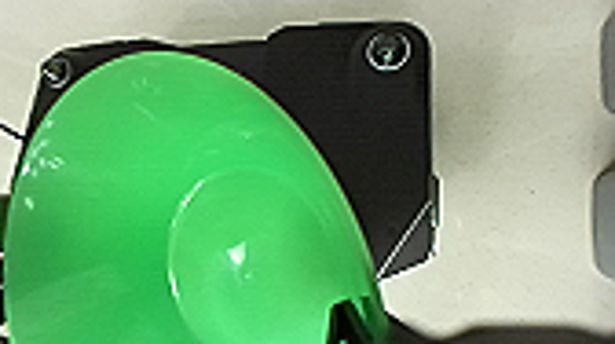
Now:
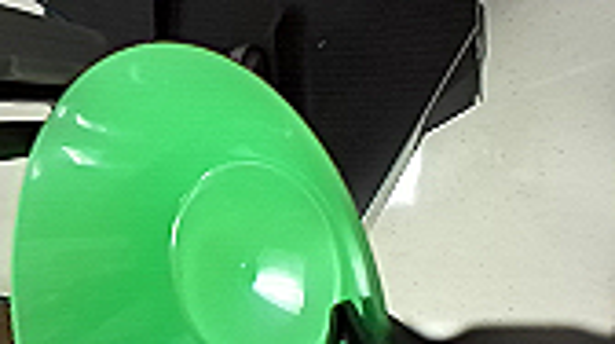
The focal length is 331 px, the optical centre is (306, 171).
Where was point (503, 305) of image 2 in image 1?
out of view
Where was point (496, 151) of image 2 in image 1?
[457, 294]
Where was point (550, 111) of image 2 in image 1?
[508, 263]
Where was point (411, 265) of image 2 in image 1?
out of view
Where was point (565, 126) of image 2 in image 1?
[522, 279]
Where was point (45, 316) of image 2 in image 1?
out of view
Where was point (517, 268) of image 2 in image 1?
out of view
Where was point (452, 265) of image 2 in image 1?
out of view
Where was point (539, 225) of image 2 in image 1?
out of view
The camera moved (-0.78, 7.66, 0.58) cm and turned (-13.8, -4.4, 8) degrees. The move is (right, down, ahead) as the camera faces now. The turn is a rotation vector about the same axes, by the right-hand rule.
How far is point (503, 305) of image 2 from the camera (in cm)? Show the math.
Same point in image 1: out of view, so can't triangulate
Estimated depth: about 69.9 cm
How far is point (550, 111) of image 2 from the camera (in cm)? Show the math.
Same point in image 1: (508, 263)
Lens distortion: small
With the camera's turn undone = (508, 263) rotated by (13.8, 4.4, -8) degrees = (544, 153)
Parallax in y = 153 - 111 = 42 px
Pixels from centre = 153 - 171 = -18 px
Depth = (focal length * move down - pixels from centre * move ahead) / parallax = (331 * 7.66 - (-18) * 0.58) / 42 = (2535.46 - (-10.44)) / 42 = 2545.9 / 42 = 60.6 cm
